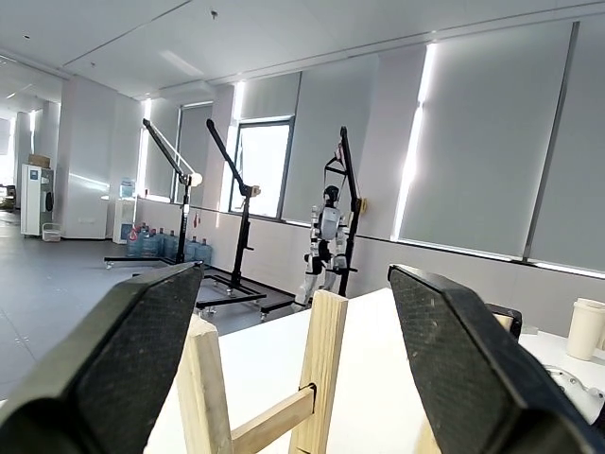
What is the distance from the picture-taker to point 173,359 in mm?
75

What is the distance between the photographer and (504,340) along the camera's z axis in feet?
0.204

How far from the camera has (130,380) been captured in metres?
0.063

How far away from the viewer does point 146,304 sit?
0.060m

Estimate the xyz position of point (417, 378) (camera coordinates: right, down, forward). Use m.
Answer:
(0.031, 0.036, 0.078)

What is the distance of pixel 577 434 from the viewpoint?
6.2 centimetres

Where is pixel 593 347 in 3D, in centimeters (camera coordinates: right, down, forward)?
(88.9, 30.4, 86.5)

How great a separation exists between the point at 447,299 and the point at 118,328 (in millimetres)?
71

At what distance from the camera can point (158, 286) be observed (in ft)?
0.209

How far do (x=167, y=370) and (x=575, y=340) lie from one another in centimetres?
122.2

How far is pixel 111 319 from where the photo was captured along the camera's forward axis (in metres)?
0.059

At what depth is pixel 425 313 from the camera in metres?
0.074

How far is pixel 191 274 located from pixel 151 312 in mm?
25

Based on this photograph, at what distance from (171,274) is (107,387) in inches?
1.07

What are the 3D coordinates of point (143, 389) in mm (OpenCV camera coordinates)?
(-37, 33, 67)

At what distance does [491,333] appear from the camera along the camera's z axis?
0.206ft
